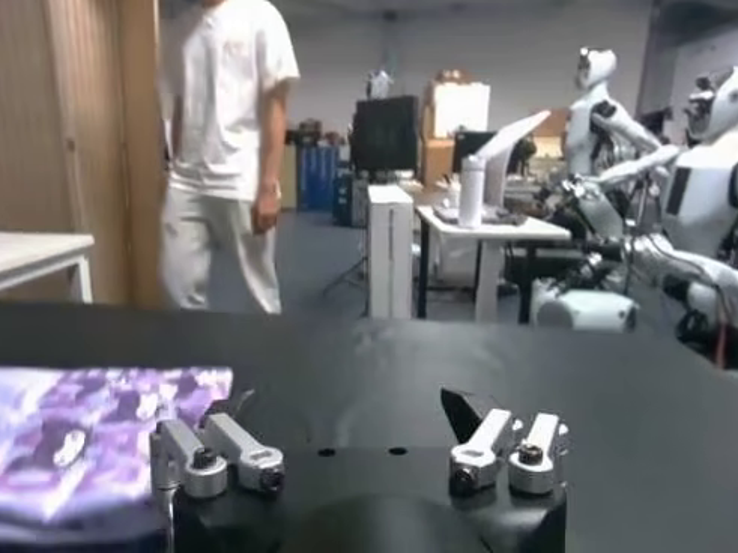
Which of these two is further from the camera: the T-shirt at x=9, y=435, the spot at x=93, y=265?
The spot at x=93, y=265 is further away.
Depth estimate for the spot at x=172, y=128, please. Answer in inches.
Somewhere near 67.1 inches.
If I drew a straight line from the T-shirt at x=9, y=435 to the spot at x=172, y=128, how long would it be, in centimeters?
Best guess: 158.6 centimeters.
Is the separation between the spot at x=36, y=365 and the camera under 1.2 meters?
Yes
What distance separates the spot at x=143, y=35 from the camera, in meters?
About 2.129 meters from the camera.
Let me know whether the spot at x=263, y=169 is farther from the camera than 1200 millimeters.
Yes
